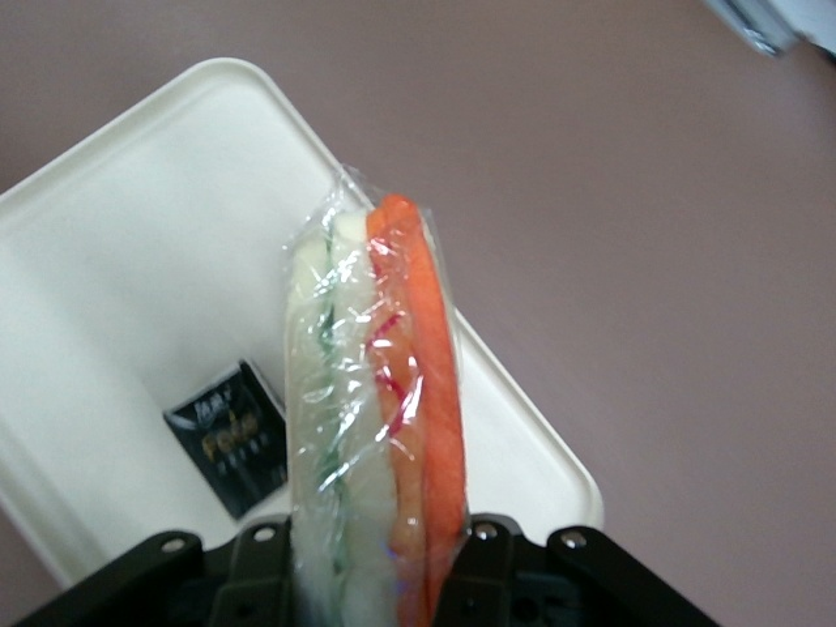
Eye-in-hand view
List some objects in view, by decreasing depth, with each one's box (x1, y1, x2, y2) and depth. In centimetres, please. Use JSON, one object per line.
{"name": "white tray", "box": [0, 59, 602, 585], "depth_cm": 30.6}
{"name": "black packet", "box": [163, 362, 287, 520], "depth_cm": 27.6}

